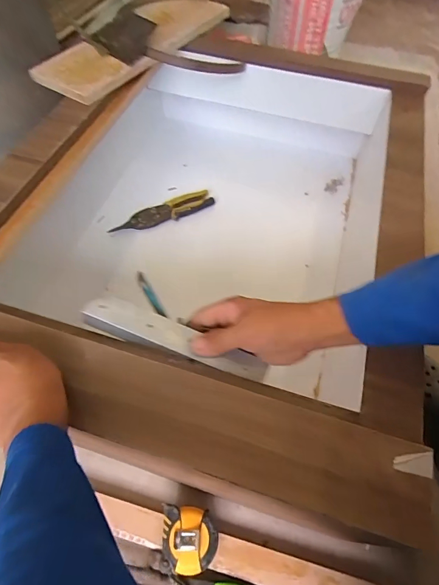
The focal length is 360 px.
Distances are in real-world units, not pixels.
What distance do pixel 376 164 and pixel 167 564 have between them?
834mm

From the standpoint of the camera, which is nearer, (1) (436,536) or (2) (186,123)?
(1) (436,536)

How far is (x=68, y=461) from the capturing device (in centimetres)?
26.7

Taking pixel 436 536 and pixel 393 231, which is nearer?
pixel 436 536

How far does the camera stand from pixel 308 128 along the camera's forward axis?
0.840m

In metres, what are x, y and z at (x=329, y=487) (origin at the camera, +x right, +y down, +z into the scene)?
(0.098, 0.173, 0.320)

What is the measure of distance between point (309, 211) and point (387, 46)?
0.871 m

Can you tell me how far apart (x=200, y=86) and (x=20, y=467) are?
79.7cm

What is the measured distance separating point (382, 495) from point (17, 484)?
0.292 metres

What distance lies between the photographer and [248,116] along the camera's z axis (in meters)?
0.856

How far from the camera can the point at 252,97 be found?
2.576 ft

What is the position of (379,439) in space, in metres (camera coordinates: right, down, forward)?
(0.154, 0.141, 0.345)

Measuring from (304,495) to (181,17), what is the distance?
905 millimetres

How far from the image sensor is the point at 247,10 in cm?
102.2

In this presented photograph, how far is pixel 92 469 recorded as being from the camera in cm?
54.0

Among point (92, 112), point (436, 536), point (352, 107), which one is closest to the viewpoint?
point (436, 536)

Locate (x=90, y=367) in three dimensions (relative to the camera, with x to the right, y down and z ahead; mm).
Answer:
(-132, 77, 369)

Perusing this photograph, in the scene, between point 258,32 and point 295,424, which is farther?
point 258,32

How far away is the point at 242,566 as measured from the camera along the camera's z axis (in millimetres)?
476

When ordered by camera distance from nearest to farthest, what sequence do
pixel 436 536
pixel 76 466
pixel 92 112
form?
pixel 76 466 → pixel 436 536 → pixel 92 112

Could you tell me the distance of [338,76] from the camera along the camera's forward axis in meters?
0.718

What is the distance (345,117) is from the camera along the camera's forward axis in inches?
30.45

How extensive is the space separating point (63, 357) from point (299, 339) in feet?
0.805
